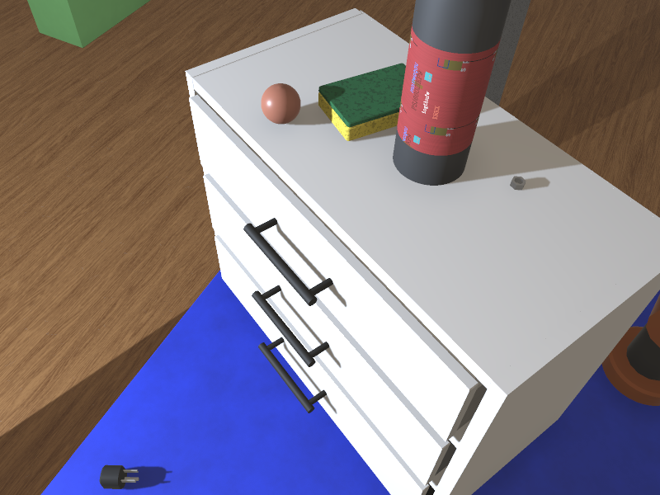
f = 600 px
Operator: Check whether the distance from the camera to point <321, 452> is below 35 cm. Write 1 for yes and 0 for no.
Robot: 0
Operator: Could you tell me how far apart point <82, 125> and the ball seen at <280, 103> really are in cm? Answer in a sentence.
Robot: My estimate is 230.5 cm.
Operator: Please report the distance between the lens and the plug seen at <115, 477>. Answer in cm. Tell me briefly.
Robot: Depth: 76.9 cm.
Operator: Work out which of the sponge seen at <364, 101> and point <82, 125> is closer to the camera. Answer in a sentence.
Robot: The sponge seen at <364, 101> is the nearer one.
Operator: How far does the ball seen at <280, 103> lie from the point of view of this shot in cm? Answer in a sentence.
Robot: The ball seen at <280, 103> sits about 62.4 cm away.
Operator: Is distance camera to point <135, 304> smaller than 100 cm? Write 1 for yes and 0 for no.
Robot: 0
